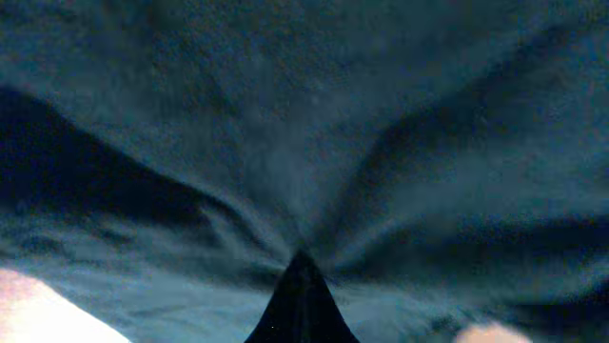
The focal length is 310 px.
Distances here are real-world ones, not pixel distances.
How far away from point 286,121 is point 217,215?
0.037 meters

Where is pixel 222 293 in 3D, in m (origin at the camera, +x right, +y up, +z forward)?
(-0.029, -0.042, 0.106)

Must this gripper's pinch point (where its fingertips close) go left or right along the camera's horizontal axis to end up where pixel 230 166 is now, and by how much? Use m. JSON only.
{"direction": "left", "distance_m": 0.018}

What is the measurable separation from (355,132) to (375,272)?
4.3 centimetres

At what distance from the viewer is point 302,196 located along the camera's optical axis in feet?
0.263

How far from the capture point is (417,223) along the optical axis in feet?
0.259

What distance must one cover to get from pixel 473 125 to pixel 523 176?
0.058 ft

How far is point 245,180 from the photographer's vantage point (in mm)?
80

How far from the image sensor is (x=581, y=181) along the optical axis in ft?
0.212

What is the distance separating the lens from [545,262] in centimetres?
7.6

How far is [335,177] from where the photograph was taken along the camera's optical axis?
0.075 metres

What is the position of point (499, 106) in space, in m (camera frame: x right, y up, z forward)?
(0.037, 0.013, 0.058)

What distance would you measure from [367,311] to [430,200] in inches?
2.16

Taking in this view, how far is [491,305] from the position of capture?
0.280ft

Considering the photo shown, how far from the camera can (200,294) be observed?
0.109 m

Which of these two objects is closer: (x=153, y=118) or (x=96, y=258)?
(x=153, y=118)

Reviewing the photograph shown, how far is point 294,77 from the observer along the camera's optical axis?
6.1 centimetres

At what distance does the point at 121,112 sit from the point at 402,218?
72 mm

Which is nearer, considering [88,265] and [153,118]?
[153,118]

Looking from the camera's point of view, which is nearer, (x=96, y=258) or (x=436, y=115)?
(x=436, y=115)

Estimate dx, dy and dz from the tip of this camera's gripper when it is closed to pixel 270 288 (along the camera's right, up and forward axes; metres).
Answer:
(-0.010, -0.004, 0.005)

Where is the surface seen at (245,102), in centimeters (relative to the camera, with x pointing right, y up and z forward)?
(-1.3, 1.5, 6.7)

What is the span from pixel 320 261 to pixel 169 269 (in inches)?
1.88

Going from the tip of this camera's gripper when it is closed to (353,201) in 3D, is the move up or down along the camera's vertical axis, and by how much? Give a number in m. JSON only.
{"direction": "up", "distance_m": 0.026}

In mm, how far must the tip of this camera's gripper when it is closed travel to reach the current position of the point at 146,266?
49
